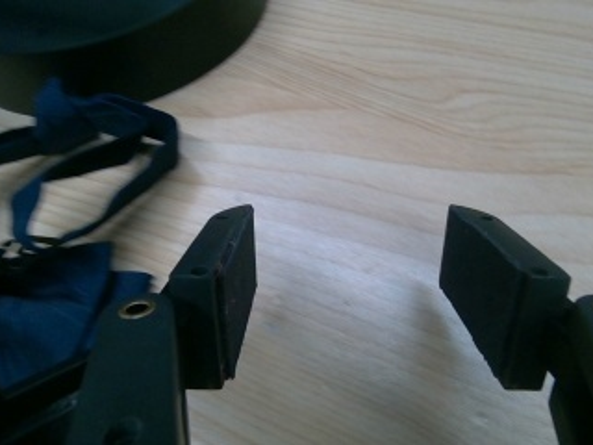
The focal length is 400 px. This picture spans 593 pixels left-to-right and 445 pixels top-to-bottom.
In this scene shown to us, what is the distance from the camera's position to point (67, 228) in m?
0.14

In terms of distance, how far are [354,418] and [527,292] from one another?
0.185 ft

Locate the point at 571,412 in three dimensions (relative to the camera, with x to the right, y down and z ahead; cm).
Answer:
(4.3, 3.0, 6.0)

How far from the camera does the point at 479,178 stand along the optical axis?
0.437 feet

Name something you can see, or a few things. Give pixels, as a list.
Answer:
- bow tie (8, 306)

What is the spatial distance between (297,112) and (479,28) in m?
0.09

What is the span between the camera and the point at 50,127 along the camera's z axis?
145mm

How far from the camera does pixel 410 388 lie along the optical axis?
4.07 inches

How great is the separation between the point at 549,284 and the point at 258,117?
0.382ft

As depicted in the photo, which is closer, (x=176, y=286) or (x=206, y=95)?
(x=176, y=286)

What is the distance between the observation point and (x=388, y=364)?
107 mm

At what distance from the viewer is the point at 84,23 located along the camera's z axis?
191 millimetres

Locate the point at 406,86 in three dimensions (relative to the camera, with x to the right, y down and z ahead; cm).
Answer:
(4.4, -5.4, 15.7)

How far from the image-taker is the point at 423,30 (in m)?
0.17

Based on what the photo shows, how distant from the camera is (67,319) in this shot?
10.7cm

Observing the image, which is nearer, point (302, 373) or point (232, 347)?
point (232, 347)

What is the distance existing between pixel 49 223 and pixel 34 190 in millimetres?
12

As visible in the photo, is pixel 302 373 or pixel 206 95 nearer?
pixel 302 373
